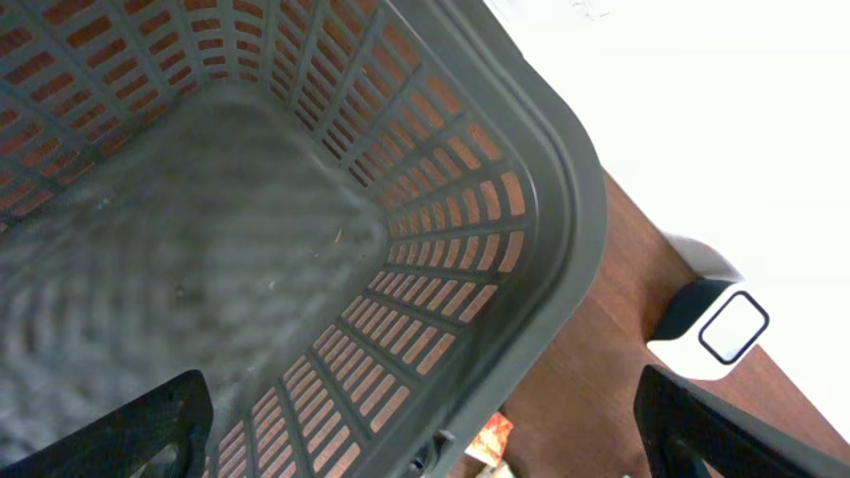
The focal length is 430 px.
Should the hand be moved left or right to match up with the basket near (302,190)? left
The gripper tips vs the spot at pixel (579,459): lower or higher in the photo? higher
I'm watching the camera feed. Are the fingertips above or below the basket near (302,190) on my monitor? below
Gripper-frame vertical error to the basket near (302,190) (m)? 0.068 down
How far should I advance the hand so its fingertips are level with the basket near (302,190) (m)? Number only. 0.325
